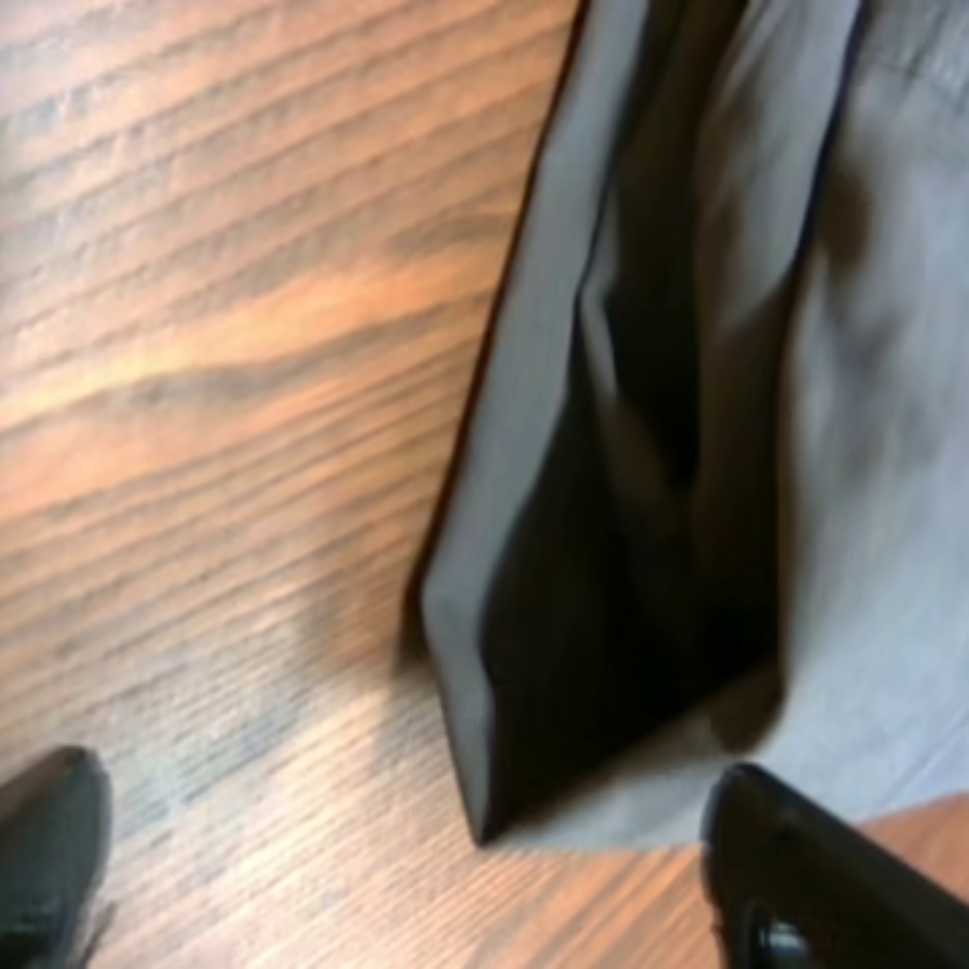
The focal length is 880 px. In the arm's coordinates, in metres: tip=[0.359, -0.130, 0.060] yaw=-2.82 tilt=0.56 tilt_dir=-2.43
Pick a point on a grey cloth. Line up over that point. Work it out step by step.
Grey cloth: pixel (897, 238)
Spot straight below the gripper: (205, 587)
Error right in the image ≈ 0.103 m
Error up in the image ≈ 0.062 m
Image right, in the arm's axes = (cos(yaw), sin(yaw)) = (cos(-2.82), sin(-2.82)) = (-0.949, -0.316)
Image up, in the arm's axes = (-sin(yaw), cos(yaw)) = (0.316, -0.949)
Move = error right * image right + error up * image up = 0.103 * (-0.949, -0.316) + 0.062 * (0.316, -0.949) = (-0.078, -0.091) m
New position = tip + move = (0.359, -0.130) + (-0.078, -0.091) = (0.281, -0.221) m
Distance to move = sqrt((-0.078)^2 + (-0.091)^2) = 0.120 m
Lined up already (within 0.02 m)? 0.120 >= 0.02, so no
